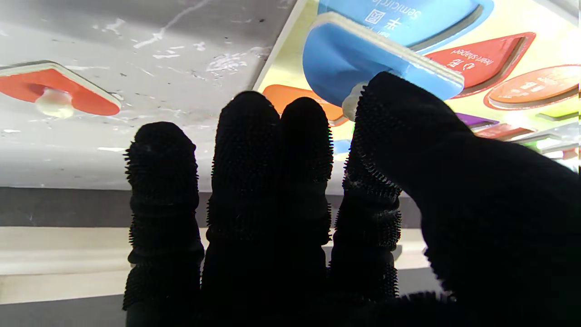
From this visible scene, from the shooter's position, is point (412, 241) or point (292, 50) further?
point (412, 241)

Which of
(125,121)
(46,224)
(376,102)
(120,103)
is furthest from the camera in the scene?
(46,224)

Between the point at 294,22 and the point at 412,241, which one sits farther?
the point at 412,241

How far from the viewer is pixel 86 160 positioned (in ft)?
0.781

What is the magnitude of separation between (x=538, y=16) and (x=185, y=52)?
0.130 metres

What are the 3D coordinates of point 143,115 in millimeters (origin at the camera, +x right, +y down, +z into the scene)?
(-88, -31, 151)

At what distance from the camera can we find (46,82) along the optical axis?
4.30 inches

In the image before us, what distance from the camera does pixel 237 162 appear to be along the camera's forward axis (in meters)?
0.084

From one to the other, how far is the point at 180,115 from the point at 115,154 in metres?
0.115

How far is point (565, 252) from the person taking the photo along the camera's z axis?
4.1 cm

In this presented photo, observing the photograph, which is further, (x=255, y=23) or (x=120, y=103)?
(x=120, y=103)

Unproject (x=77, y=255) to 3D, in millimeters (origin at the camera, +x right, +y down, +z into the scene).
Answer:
(-304, 129, 357)

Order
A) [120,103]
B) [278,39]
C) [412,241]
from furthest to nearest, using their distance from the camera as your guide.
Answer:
[412,241], [120,103], [278,39]

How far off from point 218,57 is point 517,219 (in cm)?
10.7

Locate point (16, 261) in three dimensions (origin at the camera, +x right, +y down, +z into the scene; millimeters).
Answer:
(-365, 128, 327)

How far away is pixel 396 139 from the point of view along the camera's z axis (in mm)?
67

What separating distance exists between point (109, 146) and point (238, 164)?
6.89 inches

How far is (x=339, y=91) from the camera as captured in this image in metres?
0.104

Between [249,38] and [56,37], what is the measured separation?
0.070 metres

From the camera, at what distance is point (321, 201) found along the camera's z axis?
0.337 ft

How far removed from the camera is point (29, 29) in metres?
0.085

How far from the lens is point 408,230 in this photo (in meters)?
0.643

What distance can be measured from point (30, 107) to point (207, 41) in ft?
0.399
